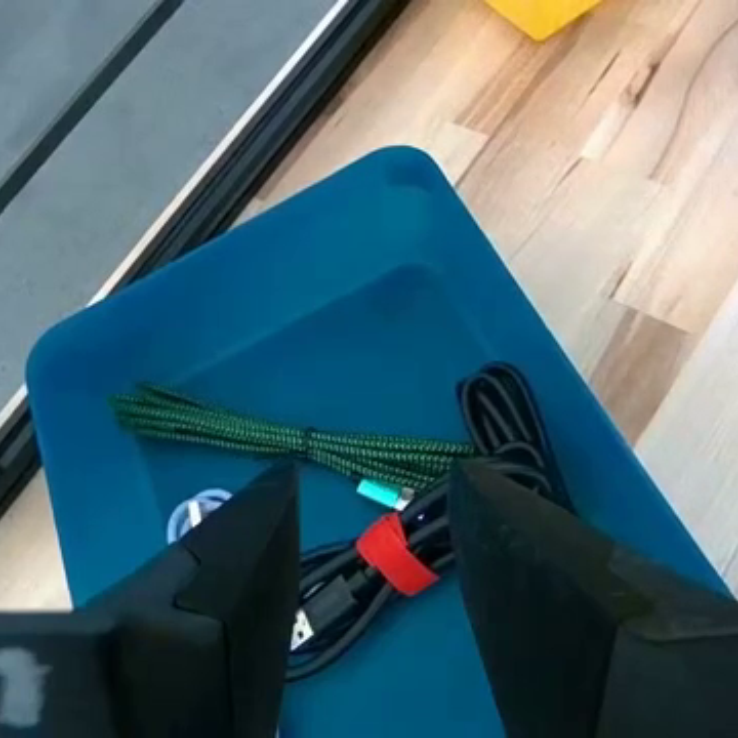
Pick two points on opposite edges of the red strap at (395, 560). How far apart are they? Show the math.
Physical size ≈ 2.9 cm
Endpoints: (373, 526), (417, 592)
Size in the image = √((417 - 373)² + (592 - 526)²) = 79 px
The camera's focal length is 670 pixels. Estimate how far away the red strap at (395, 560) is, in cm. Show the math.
Distance = focal length · physical size / size in the image = 670 · 2.9 / 79 = 24.6 cm
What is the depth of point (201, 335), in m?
0.309
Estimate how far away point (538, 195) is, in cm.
31.1
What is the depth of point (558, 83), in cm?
33.3
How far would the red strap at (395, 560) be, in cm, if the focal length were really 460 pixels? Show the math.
Distance = focal length · physical size / size in the image = 460 · 2.9 / 79 = 16.9 cm
